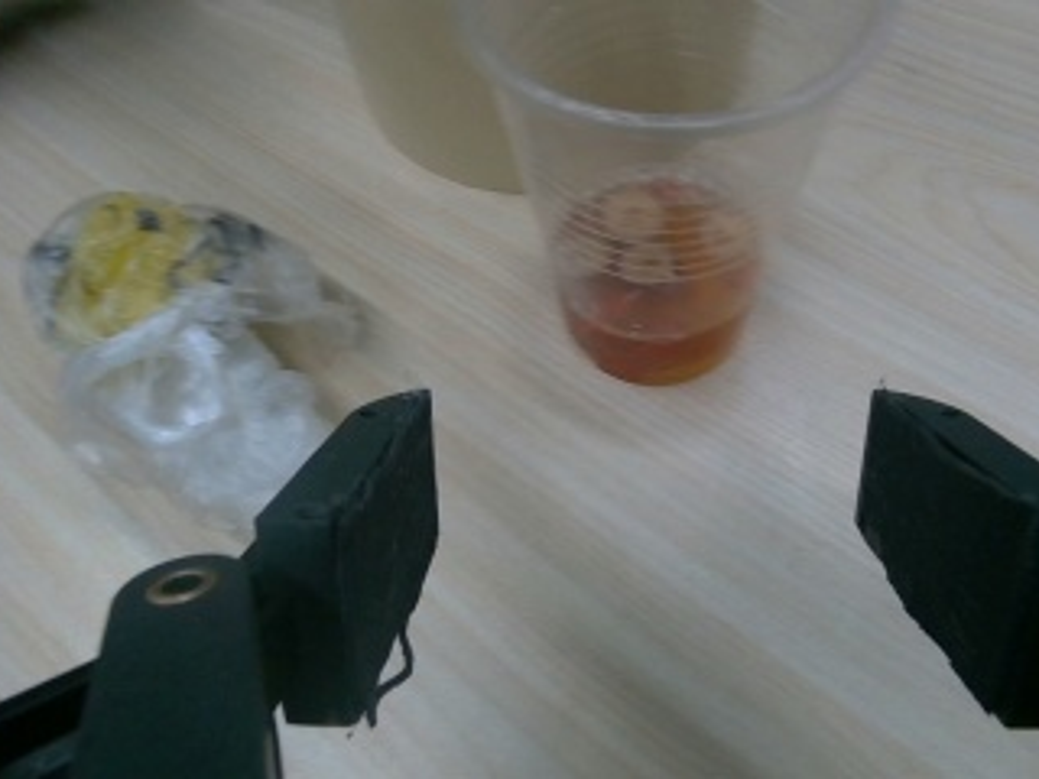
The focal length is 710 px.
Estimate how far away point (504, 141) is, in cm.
20.4
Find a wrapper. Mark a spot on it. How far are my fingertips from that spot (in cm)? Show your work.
Where the fingertips would meet: pixel (642, 430), depth ≈ 11.2 cm
Wrapper: pixel (183, 348), depth ≈ 15.3 cm
Forward = object depth - fingertip depth = 15.3 - 11.2 = 4.1 cm
Right of the fingertips ≈ -9.7 cm
Down from the fingertips ≈ -1.5 cm
Straight-line distance = √(forward² + right² + down²) = √(4.1² + (-9.7)² + (-1.5)²) = 10.6 cm
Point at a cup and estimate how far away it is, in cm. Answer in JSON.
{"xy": [663, 196], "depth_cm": 11.8}
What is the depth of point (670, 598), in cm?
15.7
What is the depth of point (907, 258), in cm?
19.9
